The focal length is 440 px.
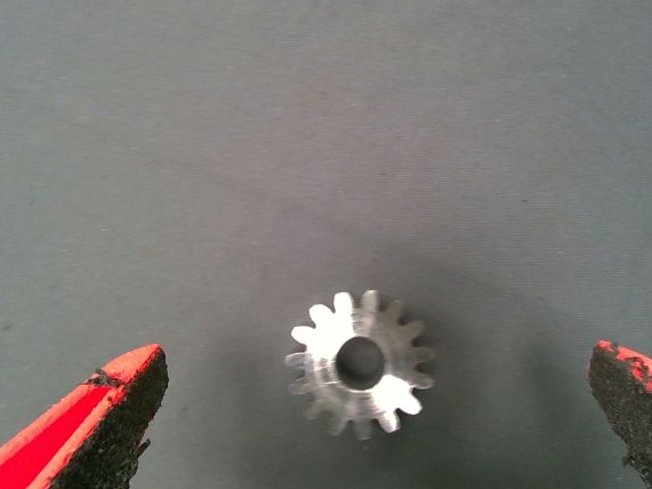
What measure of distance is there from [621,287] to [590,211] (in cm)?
2.7

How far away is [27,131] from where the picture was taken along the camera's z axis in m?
0.16

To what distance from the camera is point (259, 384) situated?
14.5cm

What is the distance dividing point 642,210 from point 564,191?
0.03 metres

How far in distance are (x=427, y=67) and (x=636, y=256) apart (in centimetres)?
9.7

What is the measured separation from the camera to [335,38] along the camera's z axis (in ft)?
0.51

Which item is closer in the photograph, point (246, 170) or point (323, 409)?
point (323, 409)

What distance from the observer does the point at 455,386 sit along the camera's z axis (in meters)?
0.14

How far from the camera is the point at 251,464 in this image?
14.2cm

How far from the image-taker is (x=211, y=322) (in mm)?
148

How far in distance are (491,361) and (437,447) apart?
0.107 feet

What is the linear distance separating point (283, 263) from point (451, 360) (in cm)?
6.4

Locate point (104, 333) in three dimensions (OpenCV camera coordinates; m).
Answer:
(-0.074, 0.030, 0.150)

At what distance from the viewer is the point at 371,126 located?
0.15 meters

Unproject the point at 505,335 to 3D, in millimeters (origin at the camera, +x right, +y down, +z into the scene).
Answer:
(59, 30, 143)

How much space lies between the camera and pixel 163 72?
0.16 m

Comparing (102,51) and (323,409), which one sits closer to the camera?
(323,409)

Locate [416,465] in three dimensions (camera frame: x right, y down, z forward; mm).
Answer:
(29, 71, 139)

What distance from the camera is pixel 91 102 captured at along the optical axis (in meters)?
0.16

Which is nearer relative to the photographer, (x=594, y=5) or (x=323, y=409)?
(x=323, y=409)

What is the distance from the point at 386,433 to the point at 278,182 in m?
0.09
